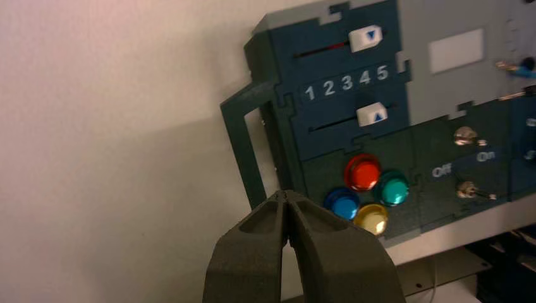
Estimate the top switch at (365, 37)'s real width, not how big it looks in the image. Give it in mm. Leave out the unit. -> 14
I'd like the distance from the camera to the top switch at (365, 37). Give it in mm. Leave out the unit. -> 191
